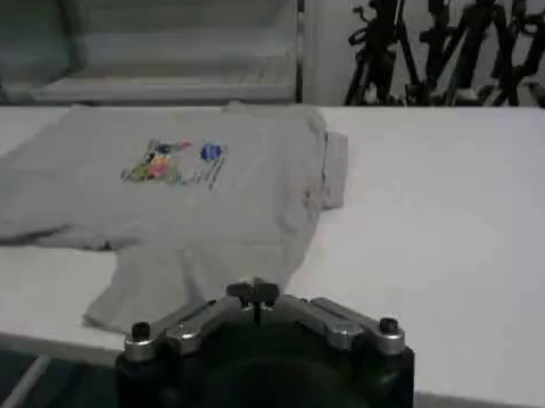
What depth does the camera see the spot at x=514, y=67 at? 1267 mm
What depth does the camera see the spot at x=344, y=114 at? 726 mm
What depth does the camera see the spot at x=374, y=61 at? 1101 mm
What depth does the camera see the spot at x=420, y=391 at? 264 mm
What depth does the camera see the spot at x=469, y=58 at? 1161 mm
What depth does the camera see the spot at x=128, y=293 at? 336 mm
